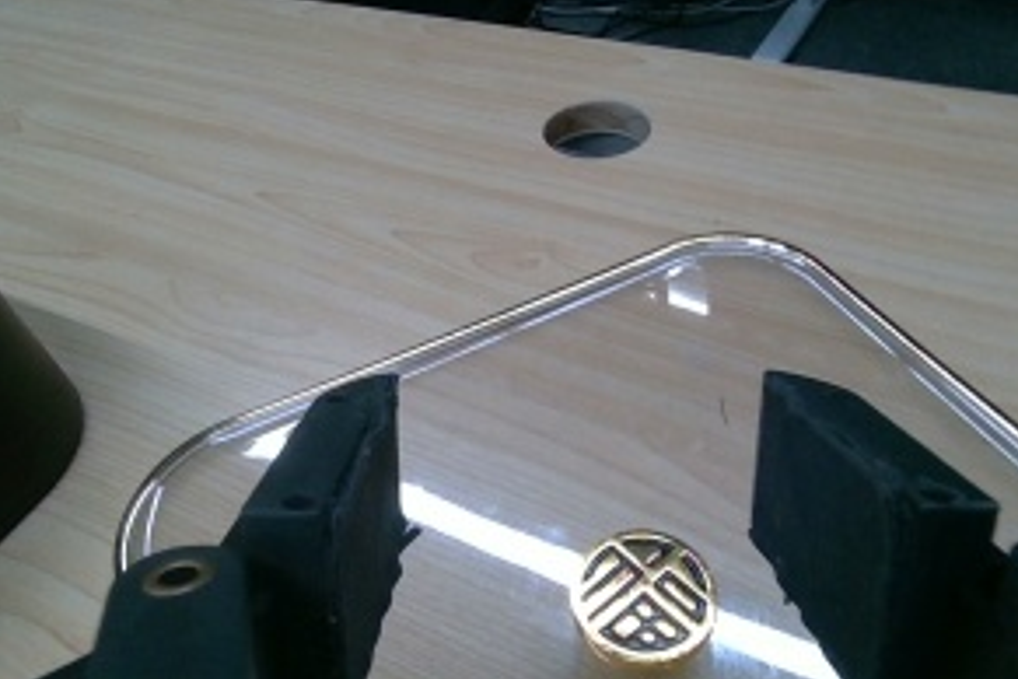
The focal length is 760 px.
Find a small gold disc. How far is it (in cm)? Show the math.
Pixel: (645, 586)
Edges: (571, 596), (715, 596)
Size in pixels = 715 - 571 = 144 px
Real size: about 3.2 cm
Distance from the camera = focal length * real size / size in pixels = 760 * 3.2 / 144 = 16.9 cm
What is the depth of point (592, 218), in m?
0.311
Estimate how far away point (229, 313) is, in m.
0.293
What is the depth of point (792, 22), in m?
1.711
